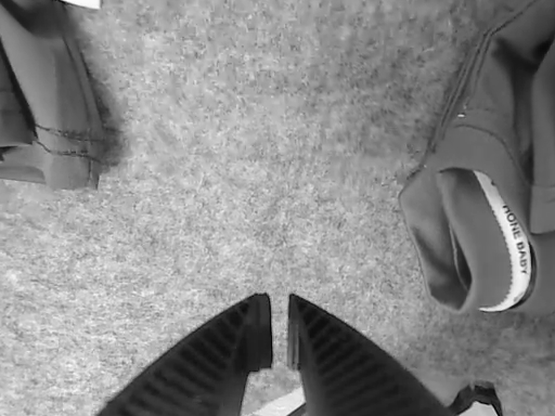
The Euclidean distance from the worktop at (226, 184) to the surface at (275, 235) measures 0.025 metres.
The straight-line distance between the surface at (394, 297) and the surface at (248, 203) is 0.066 metres.
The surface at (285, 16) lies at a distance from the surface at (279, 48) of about 0.008 metres.
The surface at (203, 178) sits 0.155 metres from the camera.
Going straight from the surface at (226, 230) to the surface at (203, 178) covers 0.020 metres.
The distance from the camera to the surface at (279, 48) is 0.138 metres.
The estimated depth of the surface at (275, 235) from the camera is 0.165 metres.
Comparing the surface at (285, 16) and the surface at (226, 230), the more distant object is the surface at (226, 230).
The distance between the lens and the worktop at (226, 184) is 0.156 metres.
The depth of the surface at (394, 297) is 0.179 metres.
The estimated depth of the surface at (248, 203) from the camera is 0.159 metres.
